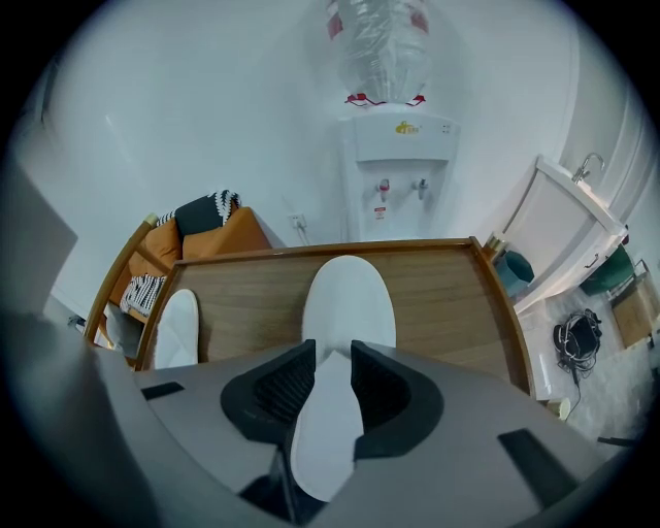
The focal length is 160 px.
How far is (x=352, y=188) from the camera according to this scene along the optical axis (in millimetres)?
385

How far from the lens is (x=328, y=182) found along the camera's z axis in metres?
0.653

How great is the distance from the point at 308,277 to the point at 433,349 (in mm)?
185

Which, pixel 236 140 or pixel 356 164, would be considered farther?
pixel 236 140

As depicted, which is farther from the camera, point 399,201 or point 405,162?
point 399,201

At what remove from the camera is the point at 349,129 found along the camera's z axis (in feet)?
0.878

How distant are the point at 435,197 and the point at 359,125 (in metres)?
0.299

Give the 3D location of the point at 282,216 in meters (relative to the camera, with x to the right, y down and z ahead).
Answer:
(-0.282, -0.272, 0.811)

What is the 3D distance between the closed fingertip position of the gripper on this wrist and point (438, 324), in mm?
143

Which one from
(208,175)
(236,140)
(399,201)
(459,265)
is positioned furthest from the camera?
(208,175)

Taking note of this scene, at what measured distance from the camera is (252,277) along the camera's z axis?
0.797 ft

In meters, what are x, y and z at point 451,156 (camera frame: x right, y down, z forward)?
(0.298, -0.277, 0.289)

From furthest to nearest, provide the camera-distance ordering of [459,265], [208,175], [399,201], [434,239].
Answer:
1. [208,175]
2. [399,201]
3. [434,239]
4. [459,265]

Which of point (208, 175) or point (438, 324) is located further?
point (208, 175)

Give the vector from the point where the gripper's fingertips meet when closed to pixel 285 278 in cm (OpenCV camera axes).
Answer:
(-6.7, -3.2, 12.4)

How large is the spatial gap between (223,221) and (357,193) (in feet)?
2.336

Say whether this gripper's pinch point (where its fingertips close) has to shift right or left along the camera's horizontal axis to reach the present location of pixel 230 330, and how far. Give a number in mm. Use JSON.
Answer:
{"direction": "left", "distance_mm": 145}

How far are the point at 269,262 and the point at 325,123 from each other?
1.872 ft

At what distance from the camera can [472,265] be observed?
7.37 inches

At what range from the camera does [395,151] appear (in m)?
0.297

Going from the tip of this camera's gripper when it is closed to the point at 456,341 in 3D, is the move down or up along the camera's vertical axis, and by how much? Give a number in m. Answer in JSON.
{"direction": "down", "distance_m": 0.036}

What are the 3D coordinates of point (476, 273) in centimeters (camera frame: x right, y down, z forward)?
(21.0, 1.2, 17.9)

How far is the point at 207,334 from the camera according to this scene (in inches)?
7.69

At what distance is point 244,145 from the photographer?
0.517 m

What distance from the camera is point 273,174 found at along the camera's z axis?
24.77 inches

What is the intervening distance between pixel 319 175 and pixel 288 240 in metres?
0.458

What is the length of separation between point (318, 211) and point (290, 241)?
29.3 cm
